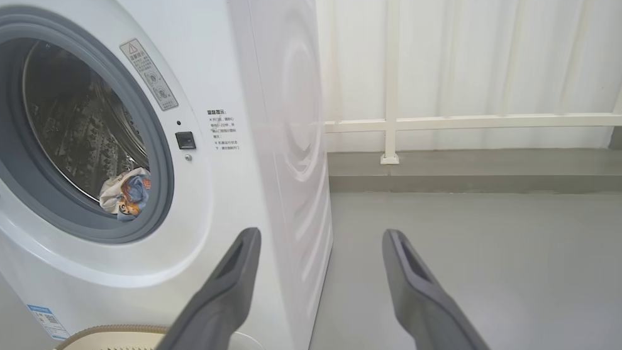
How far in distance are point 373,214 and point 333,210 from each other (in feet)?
0.46

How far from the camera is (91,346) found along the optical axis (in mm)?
508

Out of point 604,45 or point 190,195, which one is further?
point 604,45

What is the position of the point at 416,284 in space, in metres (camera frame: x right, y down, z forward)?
(0.030, 0.031, 0.085)

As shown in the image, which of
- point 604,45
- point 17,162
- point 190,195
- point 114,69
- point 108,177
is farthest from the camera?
point 604,45

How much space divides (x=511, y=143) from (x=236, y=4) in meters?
1.22

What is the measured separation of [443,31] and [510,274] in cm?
78.7

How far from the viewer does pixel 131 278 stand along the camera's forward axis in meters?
0.50

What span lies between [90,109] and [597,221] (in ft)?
4.19

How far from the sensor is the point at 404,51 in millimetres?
1104

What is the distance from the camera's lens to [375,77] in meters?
1.14

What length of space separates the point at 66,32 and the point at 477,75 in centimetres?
112.4

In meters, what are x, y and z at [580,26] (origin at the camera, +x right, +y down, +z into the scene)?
(0.821, -0.452, 0.960)

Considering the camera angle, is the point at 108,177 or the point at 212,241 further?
the point at 108,177

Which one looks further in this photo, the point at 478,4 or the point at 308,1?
the point at 478,4

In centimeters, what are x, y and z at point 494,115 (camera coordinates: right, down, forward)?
(64.9, -21.0, 111.7)

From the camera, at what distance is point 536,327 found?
0.57 m

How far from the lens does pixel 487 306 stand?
62.7 cm

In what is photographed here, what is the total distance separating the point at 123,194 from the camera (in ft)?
1.66

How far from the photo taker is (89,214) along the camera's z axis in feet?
1.70

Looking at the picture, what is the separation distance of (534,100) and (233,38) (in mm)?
1144

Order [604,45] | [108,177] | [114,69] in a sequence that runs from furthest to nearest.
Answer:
[604,45] > [108,177] > [114,69]

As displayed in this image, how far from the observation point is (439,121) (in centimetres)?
111.3
